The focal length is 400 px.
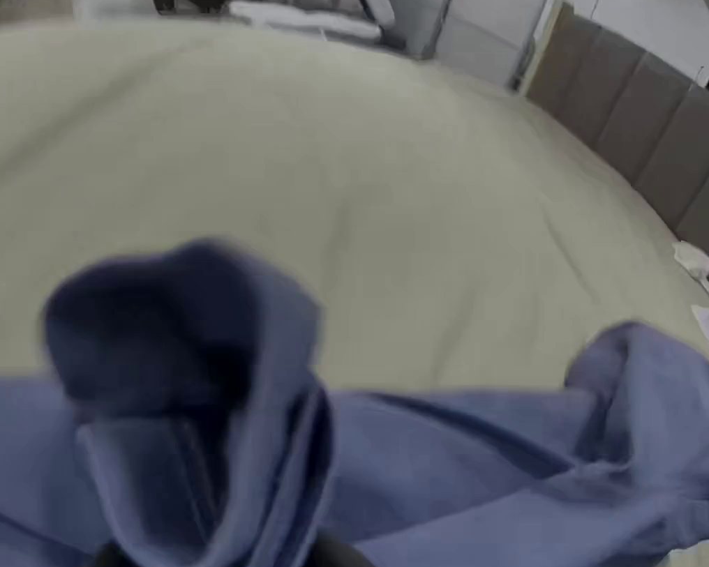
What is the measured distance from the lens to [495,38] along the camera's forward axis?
244.5cm

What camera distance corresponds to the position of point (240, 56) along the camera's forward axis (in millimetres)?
508

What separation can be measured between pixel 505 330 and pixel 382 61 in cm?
73.3

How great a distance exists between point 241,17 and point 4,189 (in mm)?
1117

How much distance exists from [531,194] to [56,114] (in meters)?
0.509

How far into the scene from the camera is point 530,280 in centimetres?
30.5

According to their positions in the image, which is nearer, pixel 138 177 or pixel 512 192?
pixel 138 177

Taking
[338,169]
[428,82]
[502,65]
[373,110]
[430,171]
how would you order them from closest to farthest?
[338,169] → [430,171] → [373,110] → [428,82] → [502,65]

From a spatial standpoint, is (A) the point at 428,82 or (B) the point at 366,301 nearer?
(B) the point at 366,301

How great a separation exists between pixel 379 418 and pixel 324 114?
350 millimetres

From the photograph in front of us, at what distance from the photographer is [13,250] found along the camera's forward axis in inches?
5.83

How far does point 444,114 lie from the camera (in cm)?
58.0

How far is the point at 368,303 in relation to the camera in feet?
0.702

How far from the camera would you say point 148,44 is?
46.9 centimetres

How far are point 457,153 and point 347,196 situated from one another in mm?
232

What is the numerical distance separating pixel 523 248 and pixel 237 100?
304 millimetres

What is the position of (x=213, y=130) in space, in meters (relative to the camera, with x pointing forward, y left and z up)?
(0.299, 0.108, 0.130)

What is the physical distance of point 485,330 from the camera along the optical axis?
0.781ft

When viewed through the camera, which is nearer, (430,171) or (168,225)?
(168,225)

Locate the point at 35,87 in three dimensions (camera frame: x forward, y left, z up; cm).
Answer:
(28.9, 31.0, 22.3)

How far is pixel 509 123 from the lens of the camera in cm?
74.4

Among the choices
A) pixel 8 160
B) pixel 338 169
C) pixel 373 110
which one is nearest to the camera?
pixel 8 160

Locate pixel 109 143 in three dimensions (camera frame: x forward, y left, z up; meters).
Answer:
(0.242, 0.171, 0.110)
